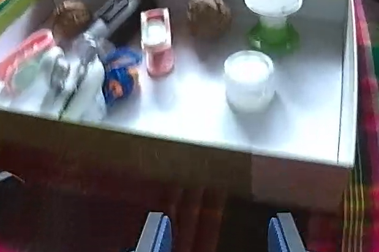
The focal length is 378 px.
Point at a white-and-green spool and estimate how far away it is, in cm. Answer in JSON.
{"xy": [273, 16], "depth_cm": 20.3}
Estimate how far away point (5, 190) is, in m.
0.13
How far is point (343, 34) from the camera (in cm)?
23.2
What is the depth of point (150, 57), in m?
0.22
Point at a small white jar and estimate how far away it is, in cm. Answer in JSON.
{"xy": [249, 79], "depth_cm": 19.0}
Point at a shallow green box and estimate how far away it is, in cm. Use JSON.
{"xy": [298, 175], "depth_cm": 13.7}
